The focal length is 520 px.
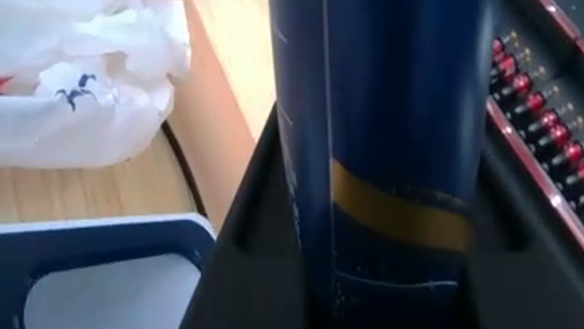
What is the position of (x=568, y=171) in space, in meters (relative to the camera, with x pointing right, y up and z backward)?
(1.006, -0.027, -1.816)

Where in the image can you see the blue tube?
(383,24)

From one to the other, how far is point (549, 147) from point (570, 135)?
91 millimetres

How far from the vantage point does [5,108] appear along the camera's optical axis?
6.61 inches

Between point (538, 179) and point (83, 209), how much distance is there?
184.9 cm

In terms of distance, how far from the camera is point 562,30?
192.6cm

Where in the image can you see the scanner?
(59, 301)

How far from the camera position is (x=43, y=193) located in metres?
0.242

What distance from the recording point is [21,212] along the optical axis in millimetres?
225

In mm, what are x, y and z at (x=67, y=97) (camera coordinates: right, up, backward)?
(-79, 24, -186)

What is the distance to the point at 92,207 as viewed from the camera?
10.35 inches

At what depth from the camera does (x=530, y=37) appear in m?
2.004

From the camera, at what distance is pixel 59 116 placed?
18.4 cm

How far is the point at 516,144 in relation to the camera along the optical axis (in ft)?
6.118

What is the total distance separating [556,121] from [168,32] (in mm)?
1919

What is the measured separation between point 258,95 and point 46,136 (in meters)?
0.320
